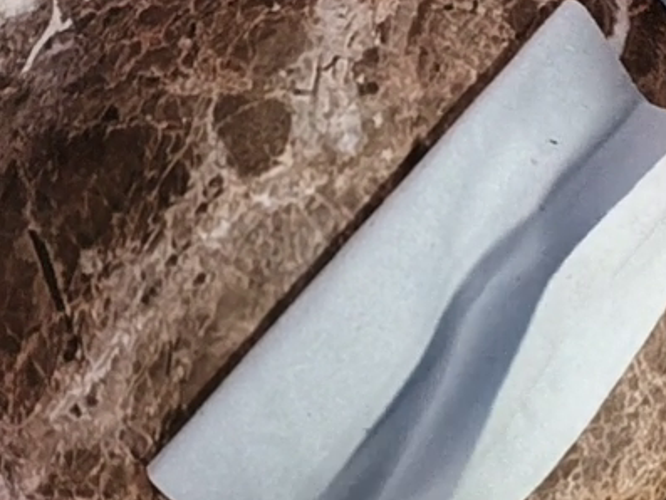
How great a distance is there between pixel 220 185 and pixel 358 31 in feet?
0.144

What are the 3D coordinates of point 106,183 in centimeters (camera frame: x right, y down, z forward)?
(-4.5, -1.3, 10.7)

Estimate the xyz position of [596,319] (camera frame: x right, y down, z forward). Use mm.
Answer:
(57, 15, 115)

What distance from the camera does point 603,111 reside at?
0.118 metres

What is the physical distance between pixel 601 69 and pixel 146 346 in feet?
0.379

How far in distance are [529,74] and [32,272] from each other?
0.111 meters

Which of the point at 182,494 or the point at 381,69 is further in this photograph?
the point at 381,69

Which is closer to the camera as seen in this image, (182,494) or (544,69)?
(182,494)

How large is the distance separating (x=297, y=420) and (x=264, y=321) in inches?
0.77

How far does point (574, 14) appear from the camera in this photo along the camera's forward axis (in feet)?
0.391

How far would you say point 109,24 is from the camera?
11.0 centimetres

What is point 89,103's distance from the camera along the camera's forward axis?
10.8 cm

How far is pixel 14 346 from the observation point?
10.1cm

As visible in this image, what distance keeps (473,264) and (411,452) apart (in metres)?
0.039

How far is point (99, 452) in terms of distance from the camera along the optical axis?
102mm

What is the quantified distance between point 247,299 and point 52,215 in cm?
4.3

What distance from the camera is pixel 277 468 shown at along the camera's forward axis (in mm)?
102

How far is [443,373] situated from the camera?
109mm

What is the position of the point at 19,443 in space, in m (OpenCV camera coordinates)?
(-0.063, 0.039, 0.100)

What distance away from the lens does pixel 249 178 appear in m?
0.110
